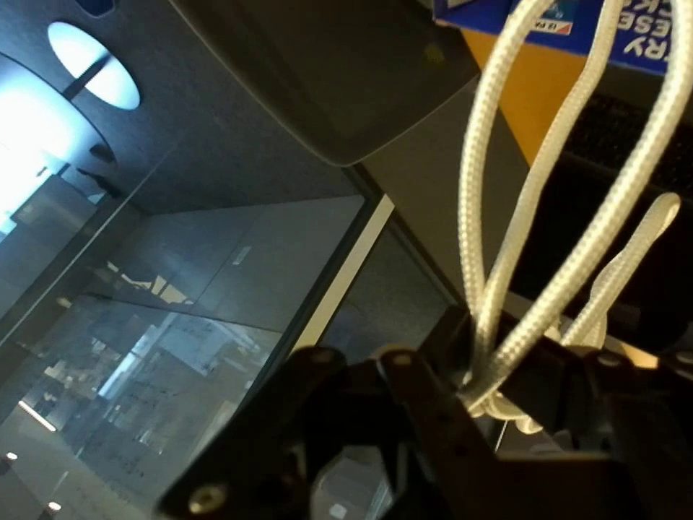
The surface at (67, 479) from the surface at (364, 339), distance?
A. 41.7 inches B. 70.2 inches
B
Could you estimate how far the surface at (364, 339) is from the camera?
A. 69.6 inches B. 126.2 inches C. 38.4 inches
B
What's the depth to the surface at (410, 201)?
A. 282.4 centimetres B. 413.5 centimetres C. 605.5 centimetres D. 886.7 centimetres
A
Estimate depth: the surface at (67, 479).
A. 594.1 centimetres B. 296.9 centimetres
B
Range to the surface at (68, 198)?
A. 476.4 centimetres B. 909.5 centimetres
A
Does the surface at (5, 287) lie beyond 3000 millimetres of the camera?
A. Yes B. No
A
